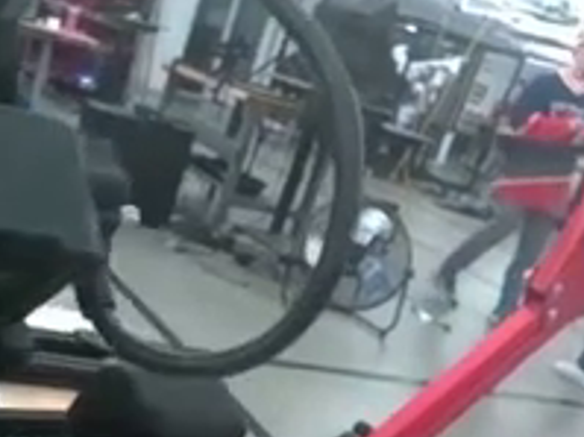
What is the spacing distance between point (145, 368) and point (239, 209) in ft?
15.643

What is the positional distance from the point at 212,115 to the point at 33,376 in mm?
4343

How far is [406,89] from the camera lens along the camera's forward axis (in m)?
5.181

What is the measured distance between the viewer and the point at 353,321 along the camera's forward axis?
15.228 feet

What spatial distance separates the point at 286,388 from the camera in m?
3.431

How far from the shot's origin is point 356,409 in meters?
3.494

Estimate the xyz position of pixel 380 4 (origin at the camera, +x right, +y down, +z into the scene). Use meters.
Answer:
(0.420, -1.092, 5.298)

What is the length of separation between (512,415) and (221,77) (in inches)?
85.94

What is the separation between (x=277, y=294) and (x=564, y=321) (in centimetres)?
396.0

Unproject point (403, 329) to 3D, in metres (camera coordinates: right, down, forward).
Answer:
(0.517, 0.545, 4.750)

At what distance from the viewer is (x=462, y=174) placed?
17.112 ft

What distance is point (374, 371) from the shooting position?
4001 millimetres

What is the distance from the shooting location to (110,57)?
4997mm

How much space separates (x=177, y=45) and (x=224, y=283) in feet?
4.536

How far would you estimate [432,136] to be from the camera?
520.0 centimetres

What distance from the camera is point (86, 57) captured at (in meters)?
4.987

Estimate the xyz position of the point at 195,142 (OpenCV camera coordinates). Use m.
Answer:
(-0.504, -0.379, 4.903)
